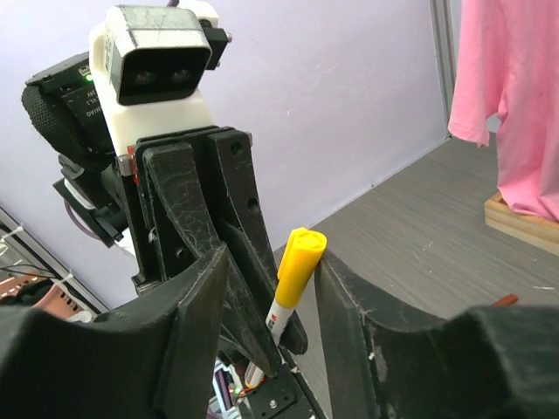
Please compute the straight-line distance between the spot at pixel (406, 144) and the spot at pixel (298, 197). I need it in inches. 13.4
Please compute the straight-line distance between the spot at pixel (117, 142) and the spot at pixel (270, 194). I need it in inches. 25.8
Please compute the straight-line distance between the spot at pixel (290, 34) and the spot at pixel (127, 317). I need it in inches. 28.9
What's nearer the camera in this picture, the spot at pixel (127, 317) or the spot at pixel (270, 194)? spot at pixel (127, 317)
